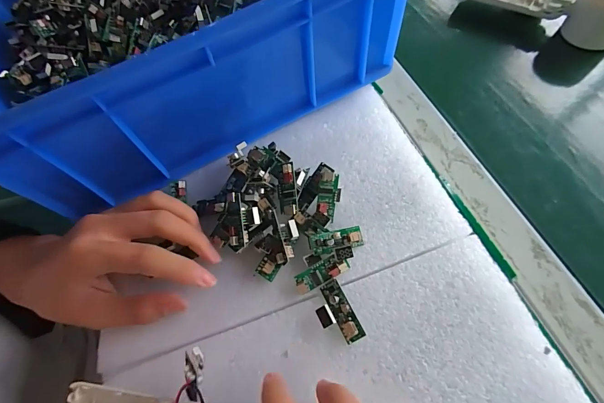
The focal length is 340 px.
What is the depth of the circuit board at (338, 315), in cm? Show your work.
Edges: (322, 285), (353, 343)
Actual span ≈ 4.3 cm
Apparent span = √((353 - 322)² + (343 - 285)²) = 66 px
Distance = focal length · actual span / apparent span = 340 · 4.3 / 66 = 22.2 cm
